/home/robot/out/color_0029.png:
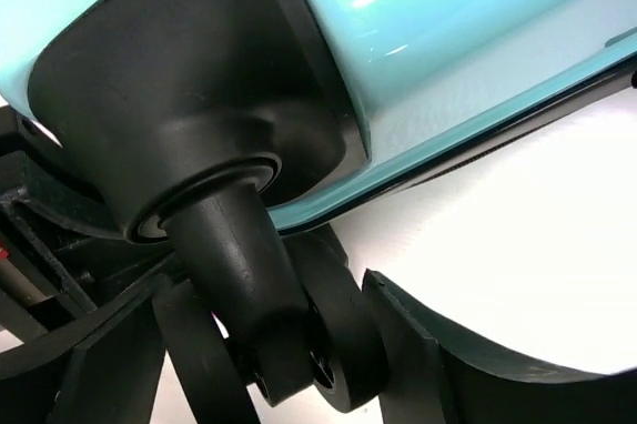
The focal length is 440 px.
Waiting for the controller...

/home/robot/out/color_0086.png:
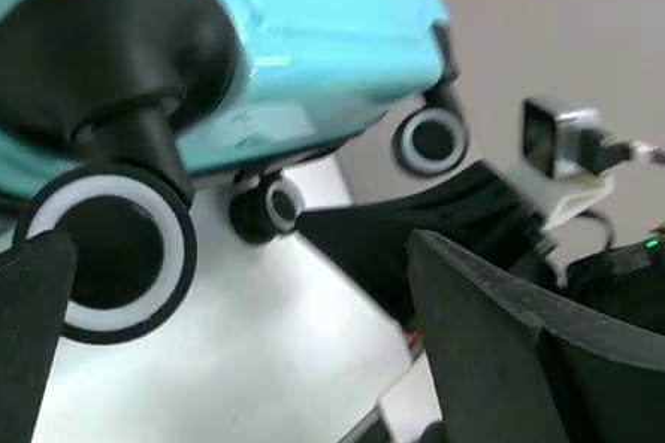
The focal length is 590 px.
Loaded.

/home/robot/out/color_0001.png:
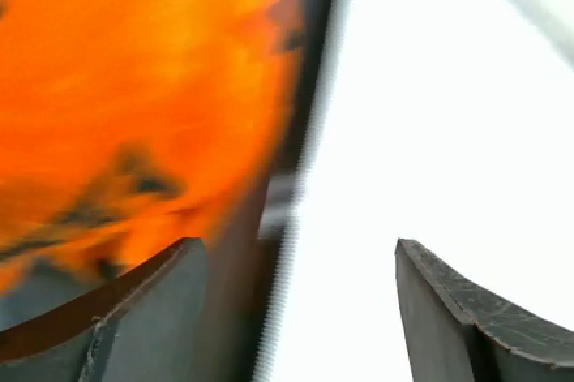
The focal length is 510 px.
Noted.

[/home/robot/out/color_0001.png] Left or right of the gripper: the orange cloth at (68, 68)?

left

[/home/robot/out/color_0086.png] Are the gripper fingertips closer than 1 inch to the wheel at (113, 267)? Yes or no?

no

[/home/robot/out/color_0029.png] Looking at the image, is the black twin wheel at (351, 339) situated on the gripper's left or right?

right

